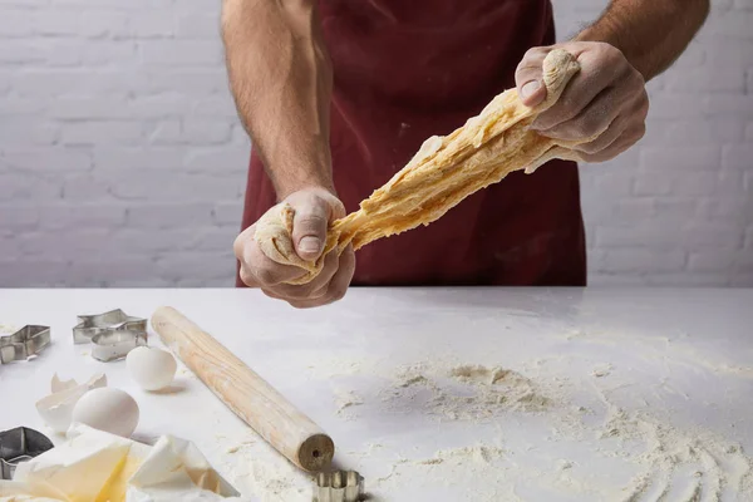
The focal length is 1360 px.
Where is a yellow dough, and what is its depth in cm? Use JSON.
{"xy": [438, 175], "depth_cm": 121.0}
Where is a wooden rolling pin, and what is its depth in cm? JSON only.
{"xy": [245, 392], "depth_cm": 125.9}
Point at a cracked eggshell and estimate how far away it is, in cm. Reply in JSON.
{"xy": [65, 400], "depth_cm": 126.4}
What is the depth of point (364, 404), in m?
1.309
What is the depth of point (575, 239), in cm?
180.6
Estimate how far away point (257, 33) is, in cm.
156.8
